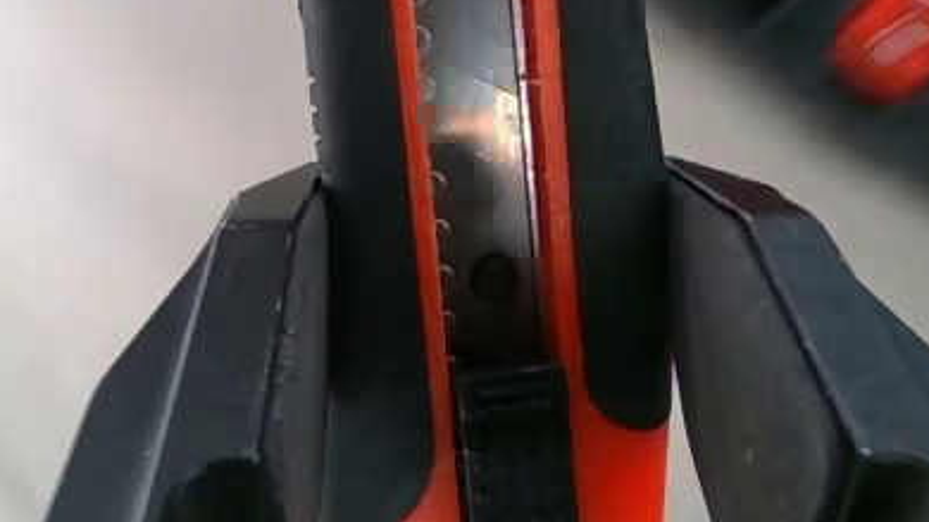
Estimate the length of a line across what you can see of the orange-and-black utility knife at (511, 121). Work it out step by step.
Real size ≈ 3.4 cm
Endpoints: (317, 128), (655, 116)
Size in pixels = sqrt((655 - 317)^2 + (128 - 116)^2) = 338 px
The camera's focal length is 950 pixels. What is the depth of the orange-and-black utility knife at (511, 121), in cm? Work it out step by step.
Depth = focal length * real size / size in pixels = 950 * 3.4 / 338 = 9.6 cm
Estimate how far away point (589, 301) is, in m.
0.093
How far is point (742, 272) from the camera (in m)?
0.075
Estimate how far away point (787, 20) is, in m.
0.180
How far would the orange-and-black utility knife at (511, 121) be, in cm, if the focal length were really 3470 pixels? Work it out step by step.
Depth = focal length * real size / size in pixels = 3470 * 3.4 / 338 = 34.9 cm
